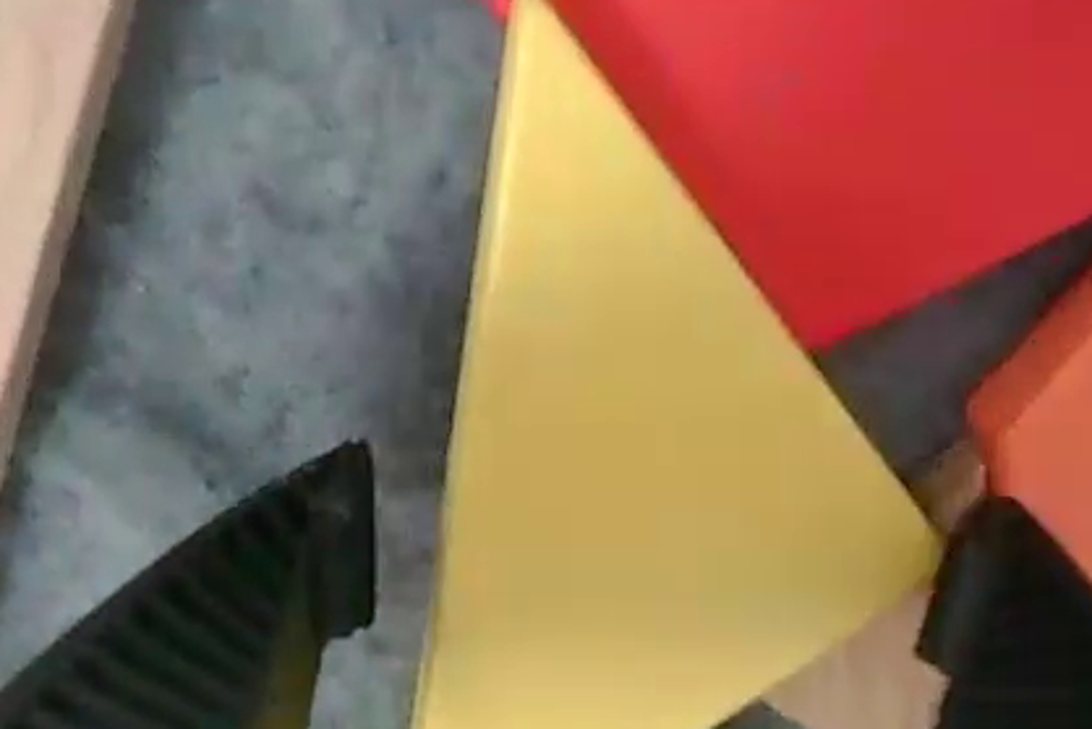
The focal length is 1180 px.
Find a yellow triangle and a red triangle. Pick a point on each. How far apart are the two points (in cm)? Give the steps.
Yellow triangle: at (675, 521), depth: about 11.5 cm
Red triangle: at (892, 82), depth: about 10.9 cm
Difference in the image plane: about 4.6 cm
Depth difference = 11.5 - 10.9 = 0.6 cm
Straight-line distance = sqrt(difference in the image plane^2 + depth difference^2) = sqrt(4.6^2 + 0.6^2) = 4.6 cm
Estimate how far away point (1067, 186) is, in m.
0.11
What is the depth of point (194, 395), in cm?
12.5
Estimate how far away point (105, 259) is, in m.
0.12
